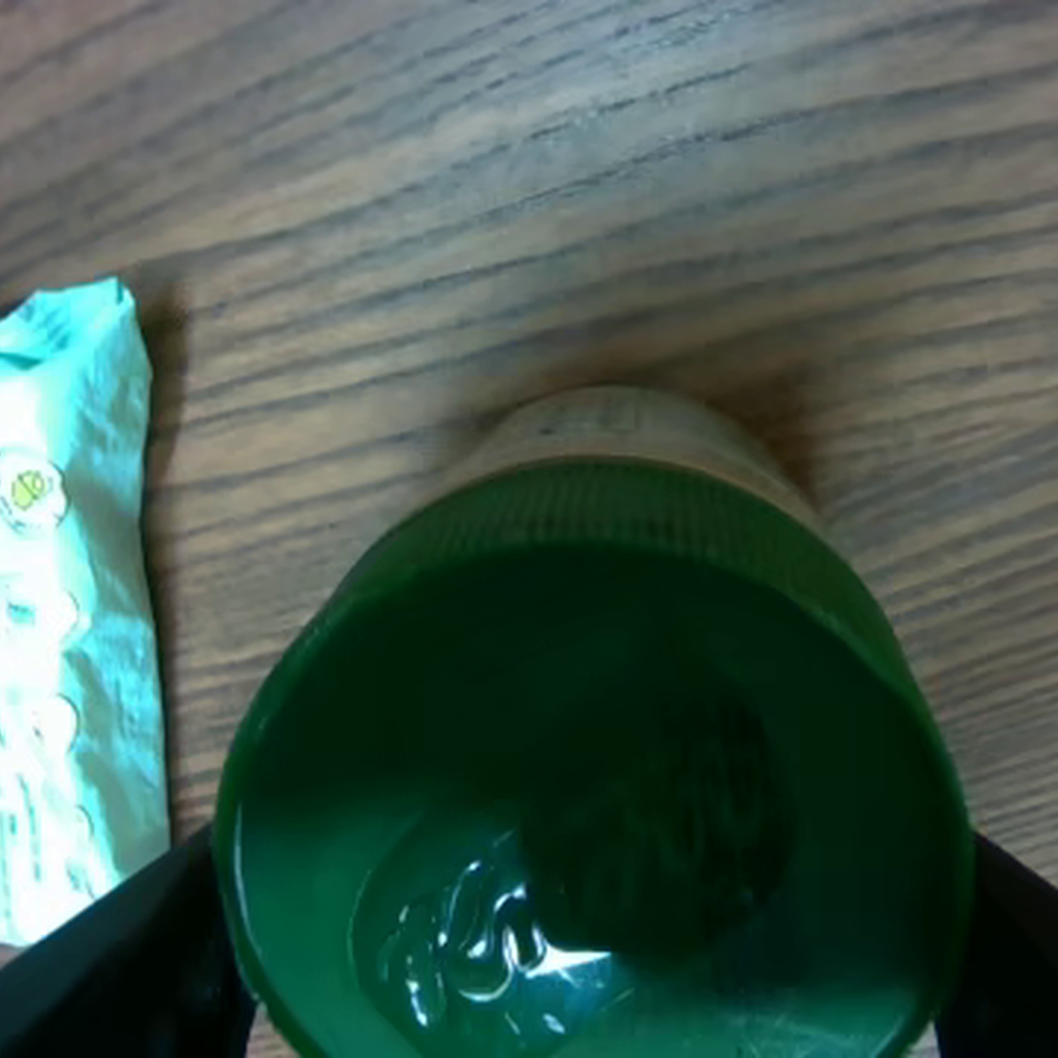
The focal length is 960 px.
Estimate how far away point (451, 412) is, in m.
0.16
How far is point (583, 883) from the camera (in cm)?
7.7
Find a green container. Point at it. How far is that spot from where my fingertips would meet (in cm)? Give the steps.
Where the fingertips would meet: pixel (601, 875), depth ≈ 9.5 cm
Green container: pixel (595, 827), depth ≈ 7.6 cm
Forward = object depth − fingertip depth = 7.6 − 9.5 = -1.9 cm
Right of the fingertips ≈ 0.0 cm
Down from the fingertips ≈ -1.1 cm
Distance = √(forward² + right² + down²) = √((-1.9)² + 0.0² + (-1.1)²) = 2.2 cm
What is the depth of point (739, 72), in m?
0.14
